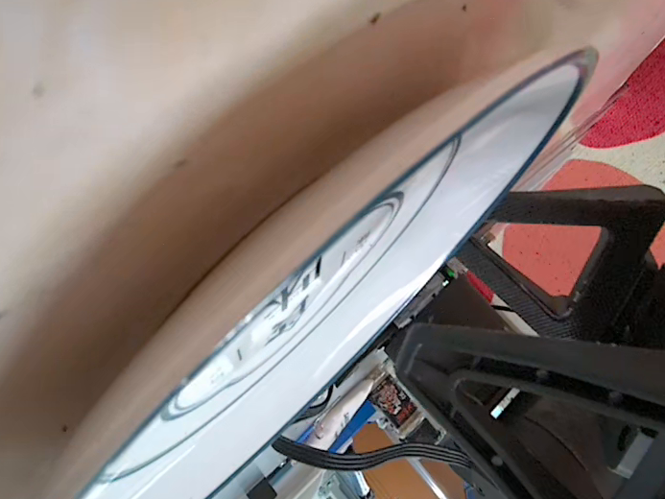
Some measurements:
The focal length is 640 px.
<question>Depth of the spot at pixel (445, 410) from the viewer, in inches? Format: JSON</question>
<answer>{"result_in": 6.6}</answer>
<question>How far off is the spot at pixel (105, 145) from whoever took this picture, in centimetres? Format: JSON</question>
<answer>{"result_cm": 6.8}</answer>
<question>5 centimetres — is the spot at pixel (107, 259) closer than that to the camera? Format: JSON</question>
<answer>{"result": false}</answer>
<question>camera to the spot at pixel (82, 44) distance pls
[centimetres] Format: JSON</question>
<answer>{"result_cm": 5.4}</answer>
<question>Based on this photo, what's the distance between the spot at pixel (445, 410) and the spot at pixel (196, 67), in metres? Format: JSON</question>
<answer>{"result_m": 0.121}</answer>
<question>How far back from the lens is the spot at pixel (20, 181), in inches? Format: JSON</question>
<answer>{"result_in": 2.5}</answer>
